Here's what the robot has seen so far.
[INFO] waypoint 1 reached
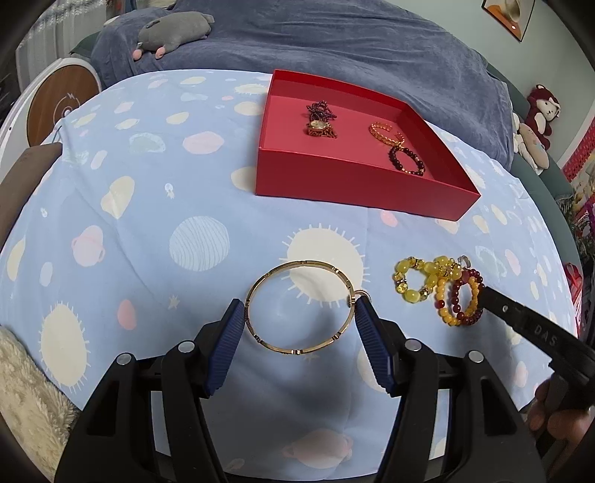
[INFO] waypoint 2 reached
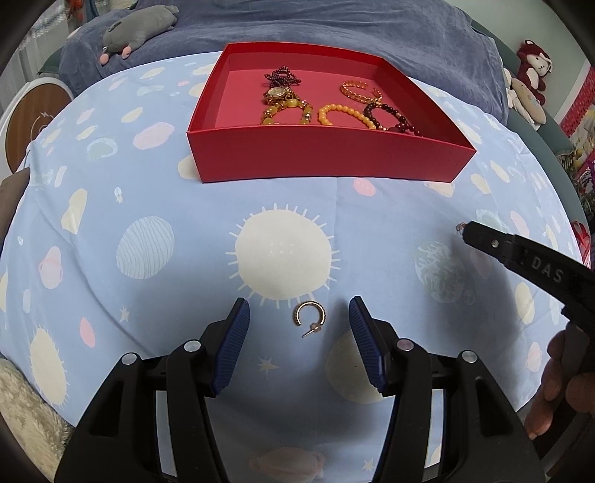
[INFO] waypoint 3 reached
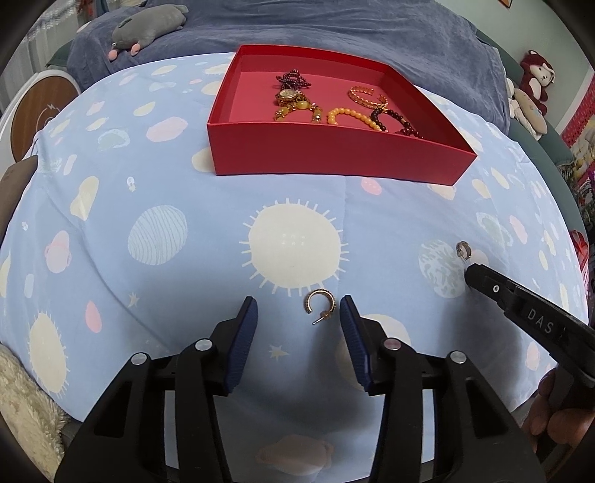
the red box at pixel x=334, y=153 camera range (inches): 6.3
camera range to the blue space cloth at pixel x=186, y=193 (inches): 6.1
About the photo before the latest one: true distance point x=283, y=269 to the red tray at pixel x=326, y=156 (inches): 3.3
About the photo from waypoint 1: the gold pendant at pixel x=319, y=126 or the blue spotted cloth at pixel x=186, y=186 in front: blue spotted cloth
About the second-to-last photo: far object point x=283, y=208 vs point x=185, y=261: point x=283, y=208
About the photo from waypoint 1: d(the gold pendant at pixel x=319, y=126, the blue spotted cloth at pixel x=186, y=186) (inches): 6.7
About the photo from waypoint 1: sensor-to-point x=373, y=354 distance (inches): 3.3
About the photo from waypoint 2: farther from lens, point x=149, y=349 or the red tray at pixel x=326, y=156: red tray at pixel x=326, y=156
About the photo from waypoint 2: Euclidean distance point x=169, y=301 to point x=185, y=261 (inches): 1.1
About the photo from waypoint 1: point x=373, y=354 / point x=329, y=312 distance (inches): 2.6
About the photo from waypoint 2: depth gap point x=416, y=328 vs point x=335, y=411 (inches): 1.1
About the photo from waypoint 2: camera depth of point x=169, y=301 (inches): 4.6
